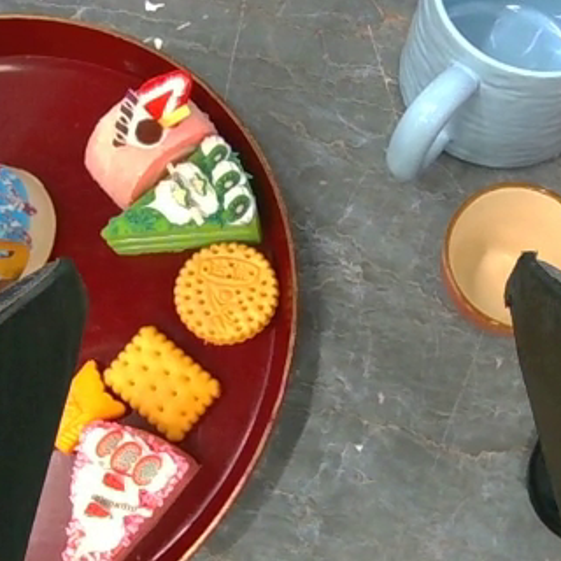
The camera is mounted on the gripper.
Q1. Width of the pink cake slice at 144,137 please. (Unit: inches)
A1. Around 1.4 inches across.

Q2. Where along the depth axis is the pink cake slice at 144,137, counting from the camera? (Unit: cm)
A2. I'd say 33.6 centimeters.

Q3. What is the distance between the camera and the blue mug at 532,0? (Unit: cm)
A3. I'd say 38.0 centimeters.

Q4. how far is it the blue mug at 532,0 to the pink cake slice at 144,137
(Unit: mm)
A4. I get 203 millimeters.

